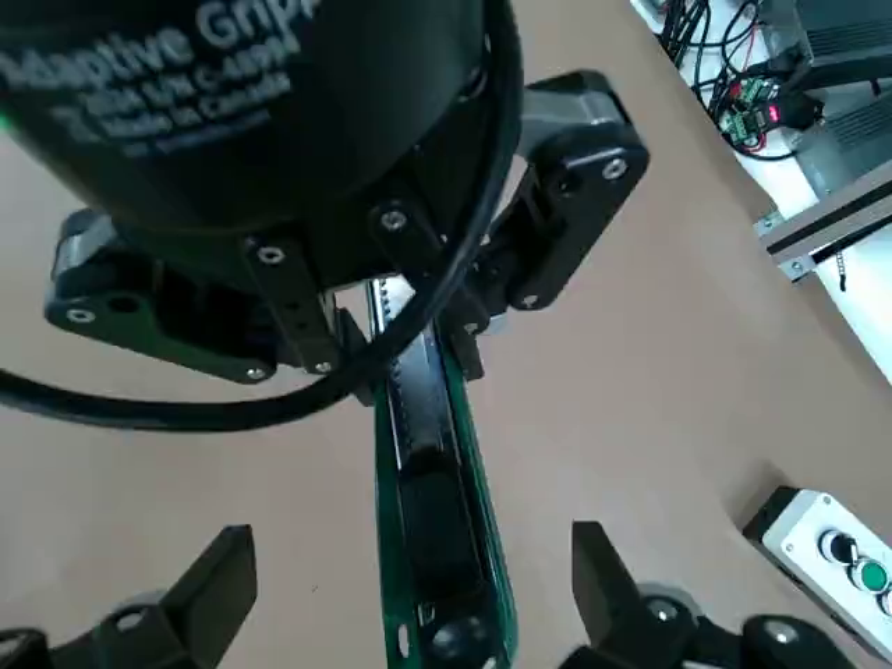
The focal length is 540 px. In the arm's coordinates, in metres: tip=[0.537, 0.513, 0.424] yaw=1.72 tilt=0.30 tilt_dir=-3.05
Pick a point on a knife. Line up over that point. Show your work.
Knife: pixel (434, 530)
Spot straight below the gripper: (418, 525)
Offset right in the picture ≈ 0.005 m
Offset up in the picture ≈ 0.001 m
Picture right, in the arm's axes = (cos(yaw), sin(yaw)) = (cos(1.72), sin(1.72)) = (-0.149, 0.989)
Picture up, in the arm's axes = (-sin(yaw), cos(yaw)) = (-0.989, -0.149)
Move = offset right × picture right + offset up × picture up = 0.005 × (-0.149, 0.989) + 0.001 × (-0.989, -0.149) = (-0.002, 0.005) m
Goal = tip + move = (0.537, 0.513) + (-0.002, 0.005) = (0.535, 0.518) m
Distance to move = √((-0.002)² + 0.005²) = 0.005 m
Lined up to begin with (within 0.02 m)? 0.005 < 0.02, so yes
